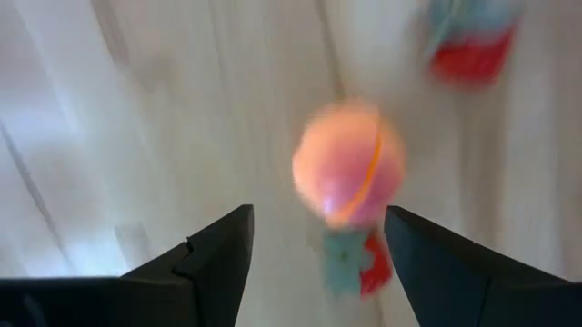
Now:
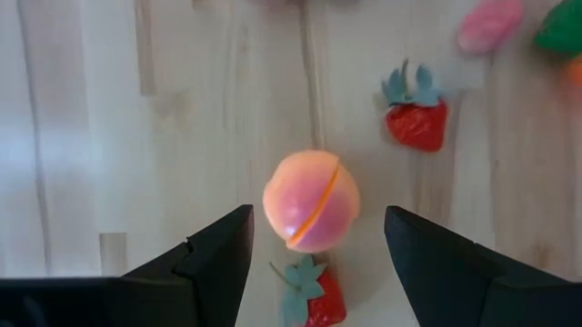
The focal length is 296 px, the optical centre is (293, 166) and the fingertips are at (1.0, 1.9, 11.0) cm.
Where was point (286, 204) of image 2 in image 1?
[321, 177]
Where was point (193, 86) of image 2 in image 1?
[177, 47]
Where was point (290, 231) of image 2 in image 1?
[329, 206]
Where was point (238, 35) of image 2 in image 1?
out of view
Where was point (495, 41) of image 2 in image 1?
out of view
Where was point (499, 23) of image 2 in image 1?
out of view
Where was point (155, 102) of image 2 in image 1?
[136, 74]
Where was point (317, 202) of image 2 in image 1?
[359, 175]
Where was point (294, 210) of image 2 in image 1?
[331, 183]
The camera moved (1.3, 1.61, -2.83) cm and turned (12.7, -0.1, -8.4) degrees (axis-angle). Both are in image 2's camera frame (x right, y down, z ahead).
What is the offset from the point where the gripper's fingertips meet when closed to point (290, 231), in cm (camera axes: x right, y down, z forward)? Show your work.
In image 1: (329, 206)
Lens distortion: small
Without the rotation = (329, 206) rotated by (-12.7, 0.1, 8.4) degrees = (320, 281)
Disparity in y = 281 - 231 = 50 px
Pixels from centre = 281 - 166 = 115 px
Depth = (focal length × move down - pixels from centre × move ahead) / disparity = (296 × 1.61 - 115 × (-2.83)) / 50 = (476.56 - (-325.45)) / 50 = 802.01 / 50 = 16.0 cm
Right of the camera = (x - centre x) × depth / focal length = (290 - 293) × 16.0 / 296 = -0.2 cm
Down from the camera = (y - centre y) × depth / focal length = (231 - 166) × 16.0 / 296 = 3.5 cm
From the fingertips = (right, down, depth) - fingertips = (-0.2, 3.5, 16.0) - (1.0, 1.9, 11.0) = (-1.2, 1.6, 5.0) cm
Between the fingers? no
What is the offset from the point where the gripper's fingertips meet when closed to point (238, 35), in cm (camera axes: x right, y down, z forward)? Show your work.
In image 1: out of view, so can't triangulate
Depth by eye ≈ 19.7 cm
Right of the camera = (x - centre x) × depth / focal length = (238 - 293) × 19.7 / 296 = -3.7 cm
Down from the camera = (y - centre y) × depth / focal length = (35 - 166) × 19.7 / 296 = -8.7 cm
From the fingertips = (right, down, depth) - fingertips = (-3.7, -8.7, 19.7) - (1.0, 1.9, 11.0) = (-4.7, -10.6, 8.7) cm
Between the fingers? no
